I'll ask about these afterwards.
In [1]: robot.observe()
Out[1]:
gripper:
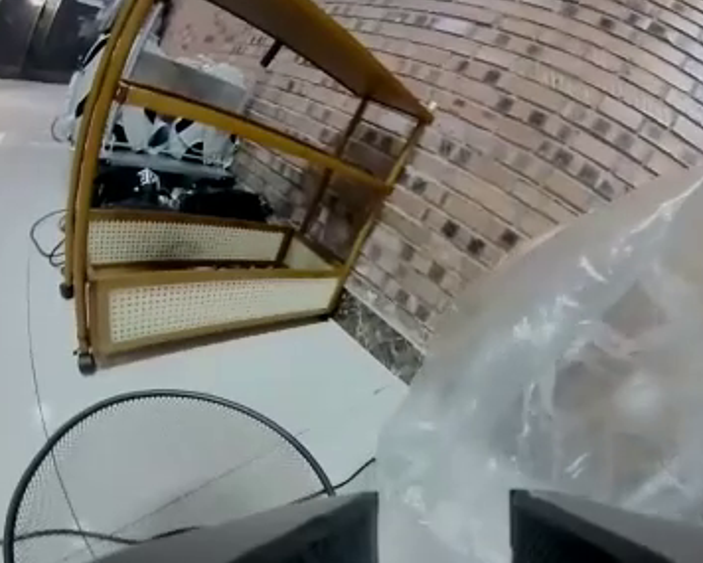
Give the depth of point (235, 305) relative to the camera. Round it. 67 cm
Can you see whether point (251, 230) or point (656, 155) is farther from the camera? point (251, 230)
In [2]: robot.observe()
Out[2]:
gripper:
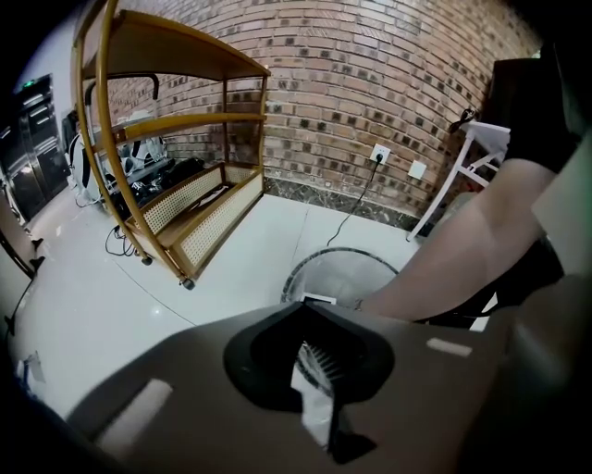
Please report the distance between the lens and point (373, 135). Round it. 55 cm
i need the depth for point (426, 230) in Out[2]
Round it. 79 cm
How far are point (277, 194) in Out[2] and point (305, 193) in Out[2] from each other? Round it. 18 cm
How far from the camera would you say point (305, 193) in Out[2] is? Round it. 82 cm
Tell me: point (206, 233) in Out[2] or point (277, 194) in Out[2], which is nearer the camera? point (206, 233) in Out[2]
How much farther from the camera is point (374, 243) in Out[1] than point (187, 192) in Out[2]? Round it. 37 cm
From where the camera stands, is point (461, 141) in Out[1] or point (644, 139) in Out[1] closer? point (644, 139) in Out[1]
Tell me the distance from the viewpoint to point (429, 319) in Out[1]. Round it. 80 cm
